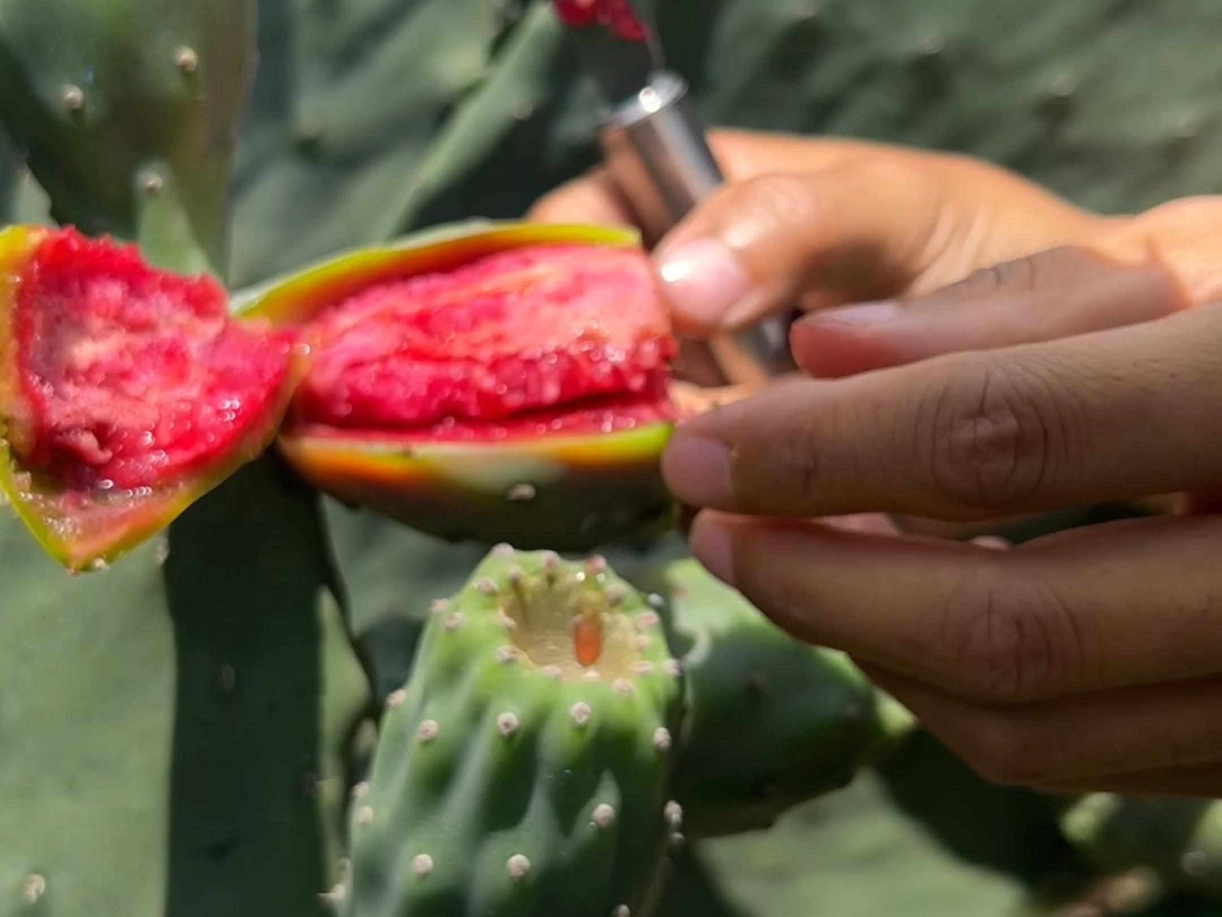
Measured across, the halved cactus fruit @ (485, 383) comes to 4.5 centimeters.
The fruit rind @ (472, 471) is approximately 5.0 centimeters in width.
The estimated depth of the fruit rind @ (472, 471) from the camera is 24.1 centimeters.
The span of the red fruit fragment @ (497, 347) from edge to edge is 2.6 centimeters.
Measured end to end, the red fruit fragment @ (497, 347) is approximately 5.2 centimeters.
